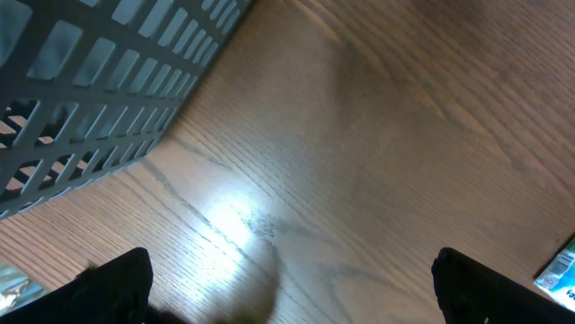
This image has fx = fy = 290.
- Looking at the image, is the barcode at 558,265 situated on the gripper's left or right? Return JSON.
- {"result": "right"}
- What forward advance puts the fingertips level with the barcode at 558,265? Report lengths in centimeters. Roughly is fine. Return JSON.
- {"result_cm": 16}
